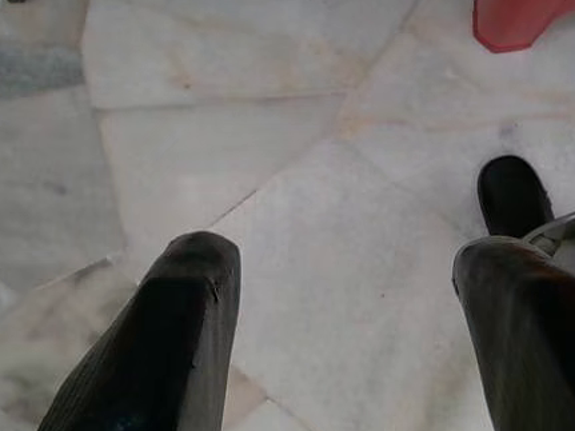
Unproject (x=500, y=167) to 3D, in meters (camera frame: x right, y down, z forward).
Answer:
(0.245, -0.055, 0.613)

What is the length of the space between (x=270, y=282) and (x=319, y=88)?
0.818ft

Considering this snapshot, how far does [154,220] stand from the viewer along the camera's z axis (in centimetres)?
73.5

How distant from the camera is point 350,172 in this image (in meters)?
0.663

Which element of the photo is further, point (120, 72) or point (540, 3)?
point (120, 72)

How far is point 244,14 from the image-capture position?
0.681 metres

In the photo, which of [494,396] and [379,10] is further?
[379,10]

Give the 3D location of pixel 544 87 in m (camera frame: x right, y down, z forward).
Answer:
(0.293, -0.146, 0.608)

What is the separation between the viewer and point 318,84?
0.665 metres

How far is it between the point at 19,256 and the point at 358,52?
1.814ft

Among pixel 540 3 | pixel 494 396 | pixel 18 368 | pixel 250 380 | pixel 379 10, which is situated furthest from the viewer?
pixel 18 368

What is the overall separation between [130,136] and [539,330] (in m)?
0.718

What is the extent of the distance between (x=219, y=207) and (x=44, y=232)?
266 mm

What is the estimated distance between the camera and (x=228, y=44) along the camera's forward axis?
689 mm

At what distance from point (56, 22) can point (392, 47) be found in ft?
1.482

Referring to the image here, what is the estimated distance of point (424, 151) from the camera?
64.0cm

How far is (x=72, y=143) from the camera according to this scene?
2.488 feet

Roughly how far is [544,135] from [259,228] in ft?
1.174

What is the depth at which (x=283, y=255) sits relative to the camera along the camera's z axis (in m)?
0.692

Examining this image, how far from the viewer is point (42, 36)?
758 millimetres

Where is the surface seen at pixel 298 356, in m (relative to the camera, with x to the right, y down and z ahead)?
(0.015, 0.182, 0.696)

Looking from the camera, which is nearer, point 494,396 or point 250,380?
point 494,396

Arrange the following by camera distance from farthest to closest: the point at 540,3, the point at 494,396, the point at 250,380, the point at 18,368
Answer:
the point at 18,368 > the point at 250,380 > the point at 540,3 > the point at 494,396
